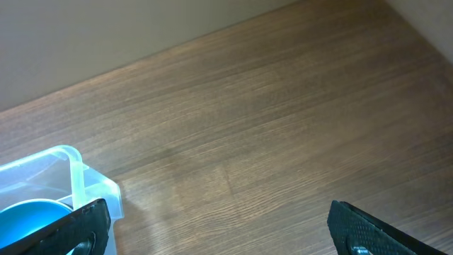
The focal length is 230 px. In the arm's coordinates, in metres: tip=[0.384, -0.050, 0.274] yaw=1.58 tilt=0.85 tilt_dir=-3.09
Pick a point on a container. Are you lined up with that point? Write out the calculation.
Container: at (49, 176)
Spot straight below the gripper: (234, 224)
Gap right in the picture ≈ -0.253 m
Gap up in the picture ≈ 0.058 m
Picture right, in the arm's axes = (cos(yaw), sin(yaw)) = (cos(1.58), sin(1.58)) = (-0.009, 1.000)
Picture up, in the arm's axes = (-sin(yaw), cos(yaw)) = (-1.000, -0.009)
Move = gap right * picture right + gap up * picture up = -0.253 * (-0.009, 1.000) + 0.058 * (-1.000, -0.009) = (-0.056, -0.254) m
Target = tip + move = (0.384, -0.050) + (-0.056, -0.254) = (0.328, -0.304) m
Length of the move = sqrt((-0.056)^2 + (-0.254)^2) = 0.260 m
Lined up (within 0.02 m)? 0.260 >= 0.02, so no
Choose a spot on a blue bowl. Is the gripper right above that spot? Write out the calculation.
Blue bowl: at (29, 215)
Spot straight below the gripper: (234, 224)
Gap right in the picture ≈ -0.298 m
Gap up in the picture ≈ 0.010 m
Picture right, in the arm's axes = (cos(yaw), sin(yaw)) = (cos(1.58), sin(1.58)) = (-0.009, 1.000)
Picture up, in the arm's axes = (-sin(yaw), cos(yaw)) = (-1.000, -0.009)
Move = gap right * picture right + gap up * picture up = -0.298 * (-0.009, 1.000) + 0.010 * (-1.000, -0.009) = (-0.007, -0.298) m
Target = tip + move = (0.384, -0.050) + (-0.007, -0.298) = (0.377, -0.348) m
Length of the move = sqrt((-0.007)^2 + (-0.298)^2) = 0.298 m
Lined up (within 0.02 m)? 0.298 >= 0.02, so no
